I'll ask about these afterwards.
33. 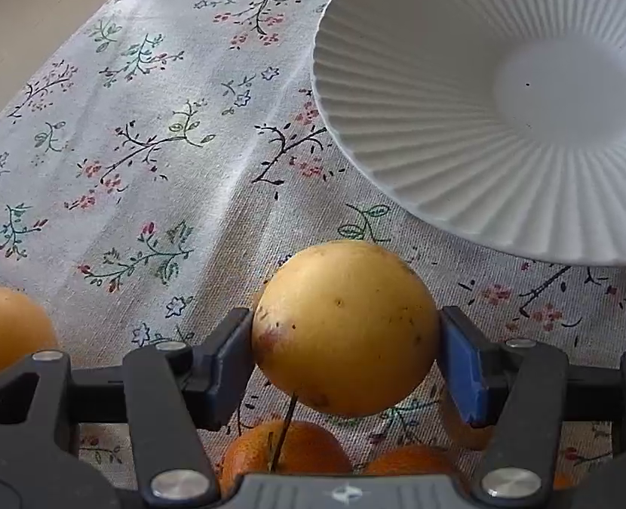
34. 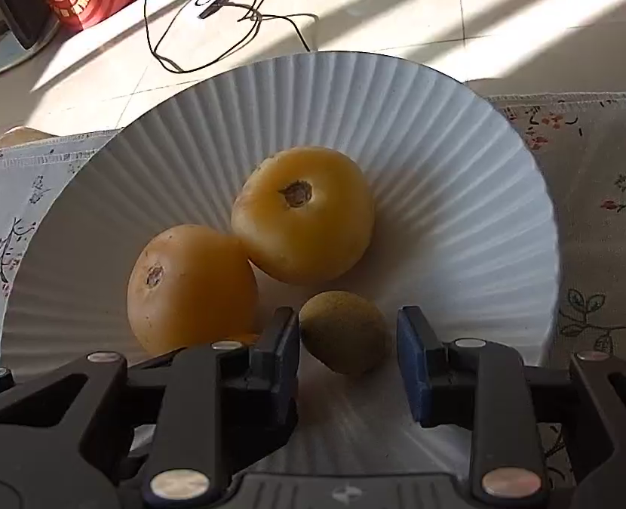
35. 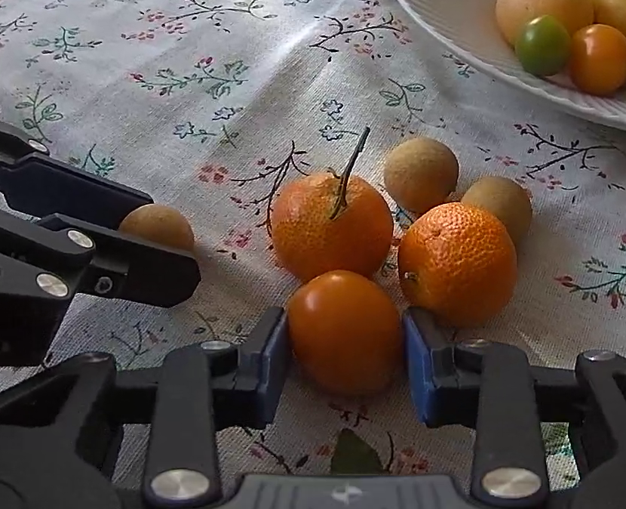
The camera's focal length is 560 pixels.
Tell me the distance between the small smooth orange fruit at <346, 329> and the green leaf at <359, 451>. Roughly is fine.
Measured in 3D, the distance from the small smooth orange fruit at <346, 329> to the green leaf at <359, 451> is 3 centimeters.
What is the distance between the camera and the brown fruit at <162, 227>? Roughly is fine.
In camera coordinates, the brown fruit at <162, 227> has a depth of 16 centimeters.
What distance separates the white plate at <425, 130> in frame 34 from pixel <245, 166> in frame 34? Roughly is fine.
The direct distance between the white plate at <425, 130> in frame 34 and pixel <245, 166> in frame 34 works out to 8 centimeters.
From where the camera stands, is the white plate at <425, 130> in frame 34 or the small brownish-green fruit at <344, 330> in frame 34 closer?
The white plate at <425, 130> in frame 34 and the small brownish-green fruit at <344, 330> in frame 34 differ in depth, and the closer of them is the small brownish-green fruit.
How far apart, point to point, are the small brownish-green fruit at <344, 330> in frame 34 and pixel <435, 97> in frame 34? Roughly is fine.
Measured in 3D, the distance from the small brownish-green fruit at <344, 330> in frame 34 to pixel <435, 97> in frame 34 is 10 centimeters.
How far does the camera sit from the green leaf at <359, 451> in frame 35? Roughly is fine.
Relative to the camera, the green leaf at <359, 451> in frame 35 sits at a depth of 15 centimeters.
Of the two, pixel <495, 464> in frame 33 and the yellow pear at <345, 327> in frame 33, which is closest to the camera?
From the camera's viewpoint, the closer of pixel <495, 464> in frame 33 and the yellow pear at <345, 327> in frame 33 is pixel <495, 464> in frame 33.
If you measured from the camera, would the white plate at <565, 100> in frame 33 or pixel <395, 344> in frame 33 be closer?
Of the white plate at <565, 100> in frame 33 and pixel <395, 344> in frame 33, the one in front from the camera's view is pixel <395, 344> in frame 33.
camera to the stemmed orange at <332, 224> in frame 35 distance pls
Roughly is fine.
Looking through the camera, the stemmed orange at <332, 224> in frame 35 is about 16 centimeters away.
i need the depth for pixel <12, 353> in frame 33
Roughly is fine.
Pixel <12, 353> in frame 33 appears at a camera distance of 16 centimeters.
